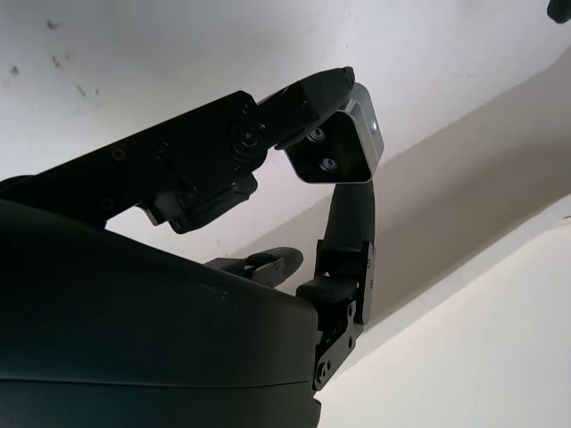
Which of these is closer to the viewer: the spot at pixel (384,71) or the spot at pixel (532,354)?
The spot at pixel (384,71)
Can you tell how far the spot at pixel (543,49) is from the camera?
616 mm
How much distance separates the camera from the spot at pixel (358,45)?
308 mm
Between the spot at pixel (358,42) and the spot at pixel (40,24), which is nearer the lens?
The spot at pixel (40,24)
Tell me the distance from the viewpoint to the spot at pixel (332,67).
316 mm
